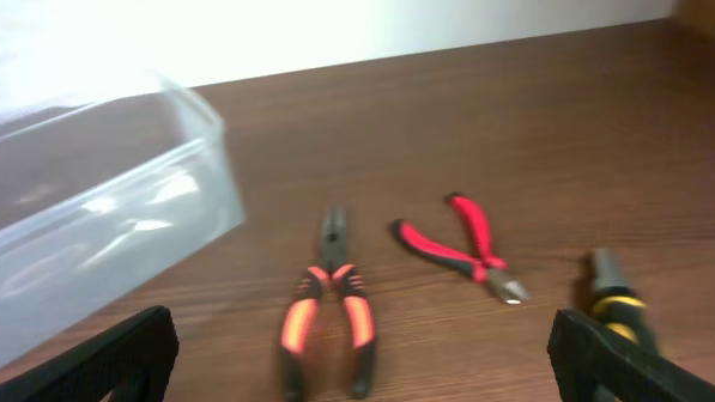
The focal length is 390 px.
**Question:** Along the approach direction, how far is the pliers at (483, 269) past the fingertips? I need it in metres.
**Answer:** 0.155

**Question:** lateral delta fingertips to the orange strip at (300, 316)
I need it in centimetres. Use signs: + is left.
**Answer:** +4.1

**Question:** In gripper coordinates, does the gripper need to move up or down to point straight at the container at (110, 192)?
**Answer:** down

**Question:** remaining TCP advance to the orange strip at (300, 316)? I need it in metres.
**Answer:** 0.123

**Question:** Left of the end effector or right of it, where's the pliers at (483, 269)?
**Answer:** right

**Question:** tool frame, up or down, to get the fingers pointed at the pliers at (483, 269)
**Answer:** down

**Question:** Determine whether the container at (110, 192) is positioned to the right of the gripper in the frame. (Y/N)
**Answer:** N

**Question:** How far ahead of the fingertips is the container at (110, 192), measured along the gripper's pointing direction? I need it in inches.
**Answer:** 6.0

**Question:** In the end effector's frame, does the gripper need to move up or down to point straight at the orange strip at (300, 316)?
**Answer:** down

